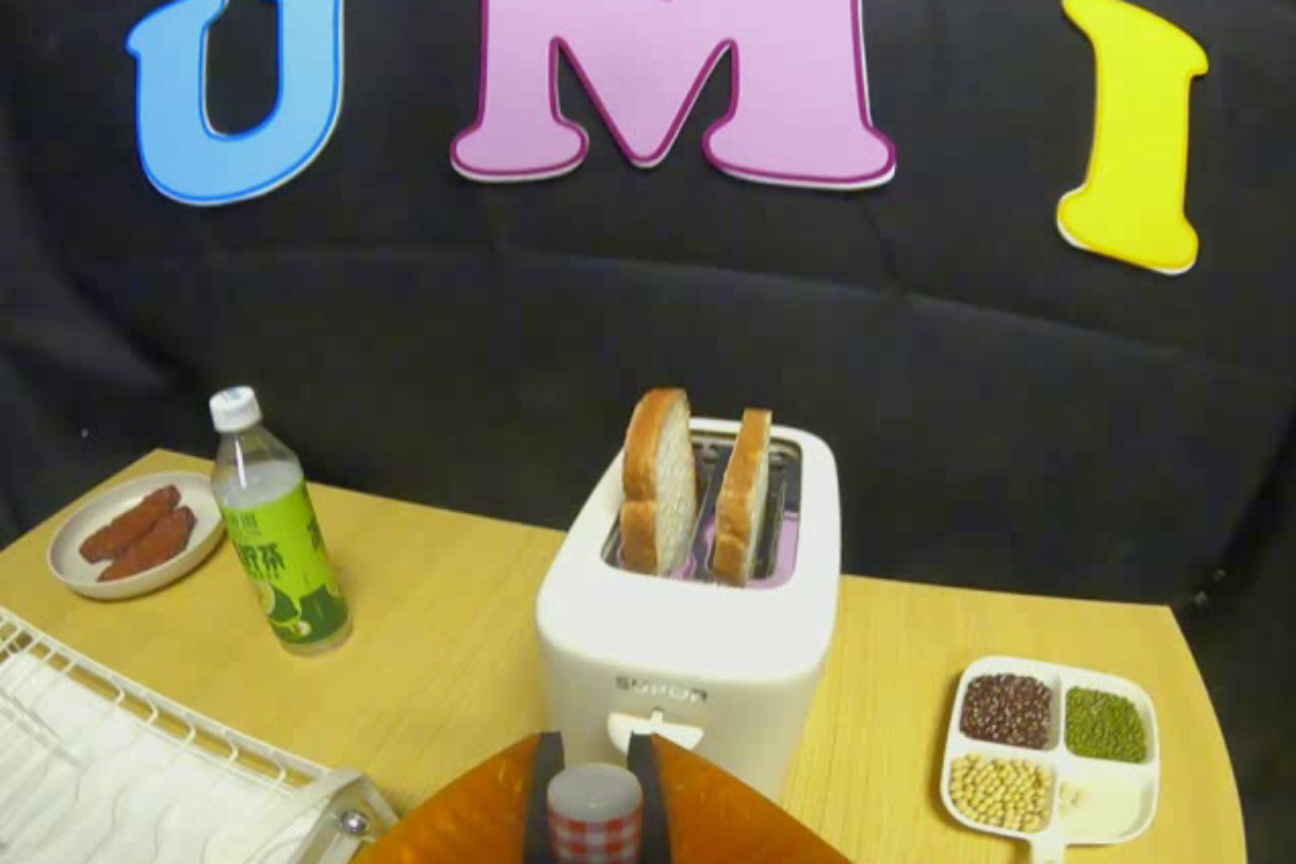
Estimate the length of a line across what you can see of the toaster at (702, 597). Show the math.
True size: about 12.0 cm
Endpoints: (551, 569), (833, 621)
Apparent size = sqrt((833 - 551)^2 + (621 - 569)^2) = 287 px
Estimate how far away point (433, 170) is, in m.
0.496
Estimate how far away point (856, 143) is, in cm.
41.9
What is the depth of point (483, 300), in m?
0.557
